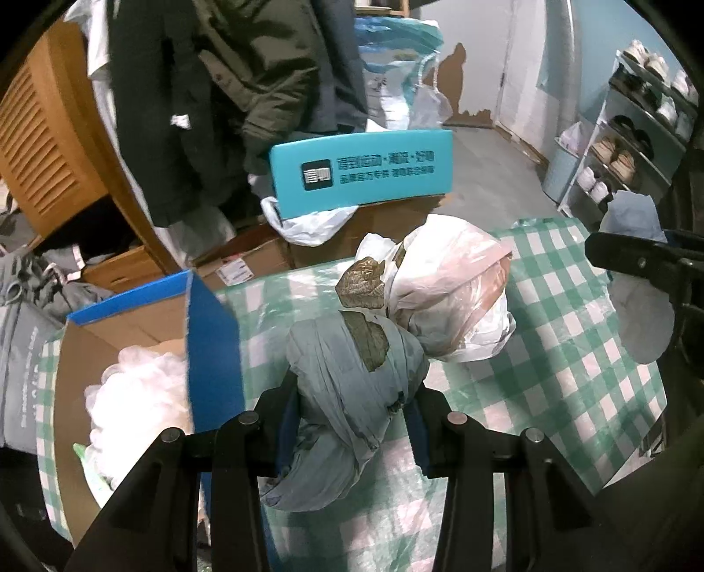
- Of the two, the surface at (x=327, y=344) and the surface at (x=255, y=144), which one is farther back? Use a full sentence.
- From the camera's viewpoint, the farther of the surface at (x=327, y=344) and the surface at (x=255, y=144) is the surface at (x=255, y=144).
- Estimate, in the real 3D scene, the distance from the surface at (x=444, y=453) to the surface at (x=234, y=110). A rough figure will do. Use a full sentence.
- Measured in 3D, the distance from the surface at (x=444, y=453) to the surface at (x=234, y=110) is 582 millimetres.
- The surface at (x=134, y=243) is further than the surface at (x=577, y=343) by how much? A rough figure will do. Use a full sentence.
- The range offset of the surface at (x=134, y=243) beyond the surface at (x=577, y=343) is 426 millimetres.
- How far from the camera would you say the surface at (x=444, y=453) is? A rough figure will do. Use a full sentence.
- From the look of it, the surface at (x=444, y=453) is 65 millimetres from the camera.
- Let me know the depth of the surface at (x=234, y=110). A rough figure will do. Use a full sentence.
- Along the camera's viewing axis, the surface at (x=234, y=110) is 395 millimetres out.
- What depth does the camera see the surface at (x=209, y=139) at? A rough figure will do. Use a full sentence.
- Along the camera's viewing axis, the surface at (x=209, y=139) is 377 millimetres out.
